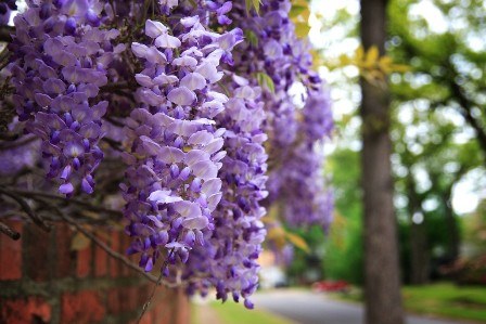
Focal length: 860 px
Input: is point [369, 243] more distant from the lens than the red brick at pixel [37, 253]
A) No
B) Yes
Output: B) Yes
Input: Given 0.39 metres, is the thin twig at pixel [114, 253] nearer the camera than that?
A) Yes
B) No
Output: B) No
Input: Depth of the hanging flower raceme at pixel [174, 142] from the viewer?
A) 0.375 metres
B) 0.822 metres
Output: B) 0.822 metres
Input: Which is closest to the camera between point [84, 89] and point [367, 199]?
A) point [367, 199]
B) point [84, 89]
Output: B) point [84, 89]
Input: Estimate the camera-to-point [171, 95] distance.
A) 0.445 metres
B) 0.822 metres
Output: B) 0.822 metres
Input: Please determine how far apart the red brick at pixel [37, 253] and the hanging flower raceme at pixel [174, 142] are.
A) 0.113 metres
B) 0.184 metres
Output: B) 0.184 metres
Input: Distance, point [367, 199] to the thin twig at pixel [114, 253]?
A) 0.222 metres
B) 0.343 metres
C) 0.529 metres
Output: C) 0.529 metres
